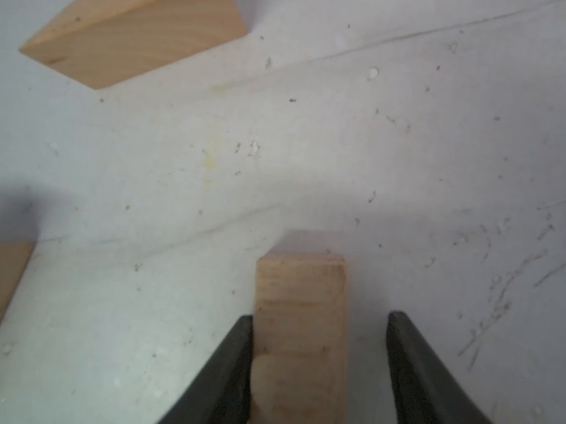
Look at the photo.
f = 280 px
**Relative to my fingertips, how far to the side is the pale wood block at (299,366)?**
0.7 cm left

